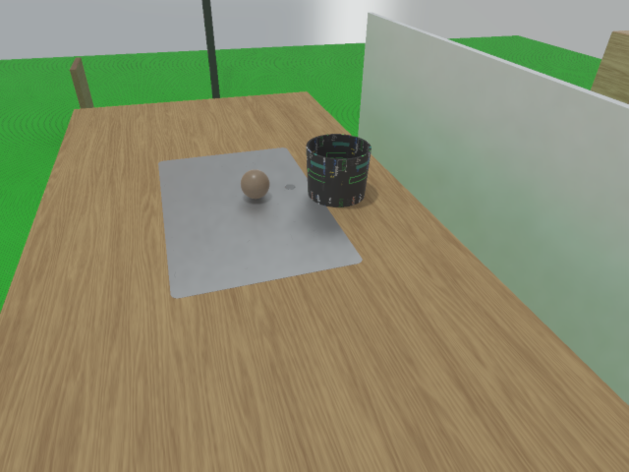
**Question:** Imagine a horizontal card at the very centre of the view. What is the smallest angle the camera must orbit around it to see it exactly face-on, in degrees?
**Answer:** 56

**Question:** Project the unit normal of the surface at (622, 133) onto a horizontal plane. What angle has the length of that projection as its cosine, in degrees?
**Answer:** 0

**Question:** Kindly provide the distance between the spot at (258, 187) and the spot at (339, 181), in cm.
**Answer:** 18.0

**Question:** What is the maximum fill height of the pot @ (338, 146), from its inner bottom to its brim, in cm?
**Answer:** 11.1

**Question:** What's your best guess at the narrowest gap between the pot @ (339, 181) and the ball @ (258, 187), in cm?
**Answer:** 8.7

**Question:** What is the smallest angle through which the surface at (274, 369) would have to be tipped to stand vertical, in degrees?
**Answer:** 90

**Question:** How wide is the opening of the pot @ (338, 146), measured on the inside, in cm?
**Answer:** 13.6

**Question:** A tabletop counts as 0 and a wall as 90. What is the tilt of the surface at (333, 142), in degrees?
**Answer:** 88

